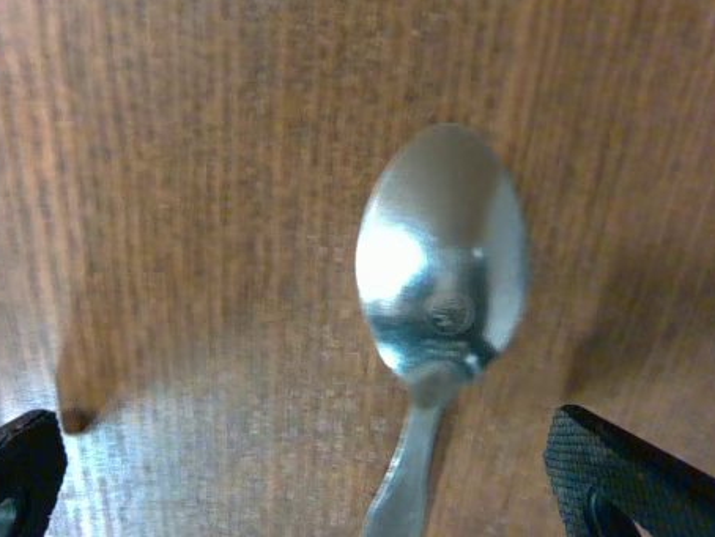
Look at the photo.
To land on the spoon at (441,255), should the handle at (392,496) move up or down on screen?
up
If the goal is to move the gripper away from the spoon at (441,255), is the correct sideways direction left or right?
left
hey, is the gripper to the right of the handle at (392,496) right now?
No.
